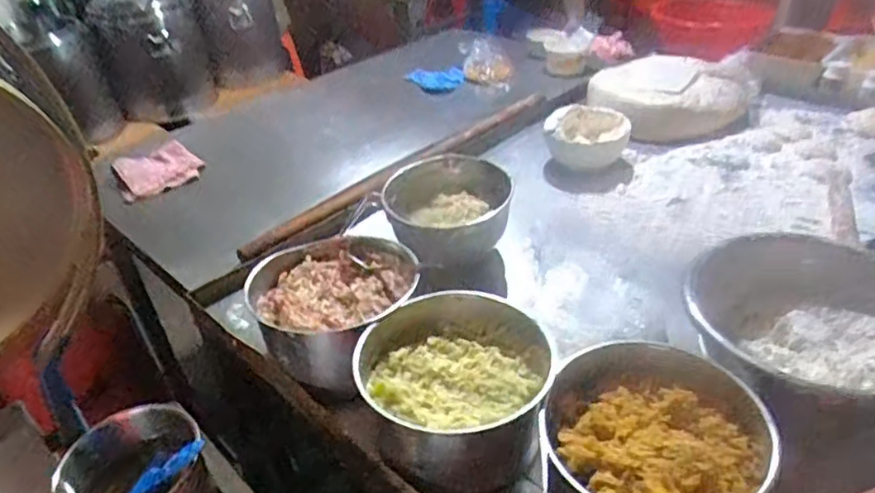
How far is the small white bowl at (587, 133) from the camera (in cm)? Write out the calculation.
Edges: (543, 134), (631, 134)
Real size ≈ 17.3 cm
Size in pixels = 631 − 543 = 88 px
Focal length ≈ 630 px
Depth = focal length × real size / size in pixels = 630 × 17.3 / 88 = 123.9 cm
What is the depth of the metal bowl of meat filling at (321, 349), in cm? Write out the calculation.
Edges: (385, 238), (303, 384)
Real size ≈ 21.8 cm
Size in pixels = √((385 − 303)² + (384 − 238)²) = 167 px
Depth = focal length × real size / size in pixels = 630 × 21.8 / 167 = 82.2 cm
